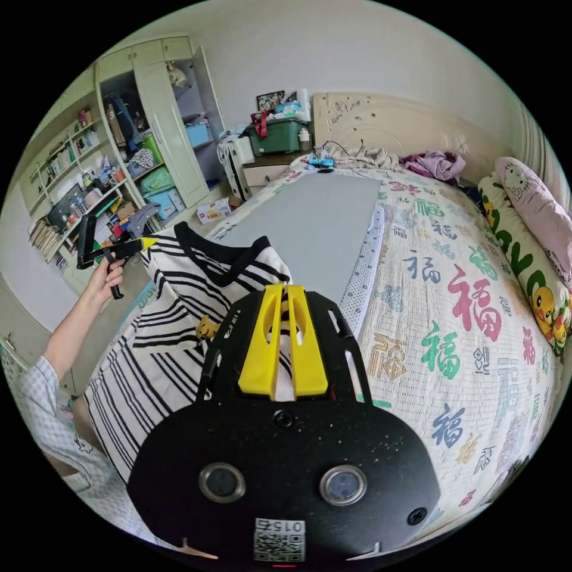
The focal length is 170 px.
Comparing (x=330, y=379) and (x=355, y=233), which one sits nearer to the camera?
(x=330, y=379)

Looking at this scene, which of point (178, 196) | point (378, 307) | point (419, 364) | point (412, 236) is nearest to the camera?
point (419, 364)

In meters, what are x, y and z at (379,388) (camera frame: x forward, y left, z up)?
(0.298, -0.213, -0.216)

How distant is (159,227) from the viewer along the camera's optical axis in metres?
2.027

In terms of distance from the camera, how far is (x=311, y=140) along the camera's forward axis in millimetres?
1542

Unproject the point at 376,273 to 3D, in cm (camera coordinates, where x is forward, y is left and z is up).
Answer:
(48.4, -29.6, 5.4)

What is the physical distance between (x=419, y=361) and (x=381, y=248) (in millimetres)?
403

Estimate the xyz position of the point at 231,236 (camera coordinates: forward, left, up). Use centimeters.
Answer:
(73.1, 23.7, 24.5)

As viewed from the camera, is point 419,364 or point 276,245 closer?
point 419,364

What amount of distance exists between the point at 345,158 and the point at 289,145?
76.6cm

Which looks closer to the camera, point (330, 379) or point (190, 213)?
point (330, 379)

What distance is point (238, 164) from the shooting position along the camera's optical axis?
5.846ft

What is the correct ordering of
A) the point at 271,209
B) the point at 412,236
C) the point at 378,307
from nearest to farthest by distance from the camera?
the point at 378,307
the point at 412,236
the point at 271,209

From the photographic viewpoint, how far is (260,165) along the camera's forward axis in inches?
63.27

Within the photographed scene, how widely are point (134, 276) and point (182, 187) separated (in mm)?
1567

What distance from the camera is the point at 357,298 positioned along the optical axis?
0.441m

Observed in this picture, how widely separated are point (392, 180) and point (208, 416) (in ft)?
5.056

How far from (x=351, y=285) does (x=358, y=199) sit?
60.8 cm

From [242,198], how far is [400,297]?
97.91 inches

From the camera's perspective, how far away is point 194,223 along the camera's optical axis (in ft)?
7.721

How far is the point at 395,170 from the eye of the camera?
43.41 inches

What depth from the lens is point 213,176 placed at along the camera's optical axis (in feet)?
8.810

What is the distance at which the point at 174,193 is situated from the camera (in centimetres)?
213.8
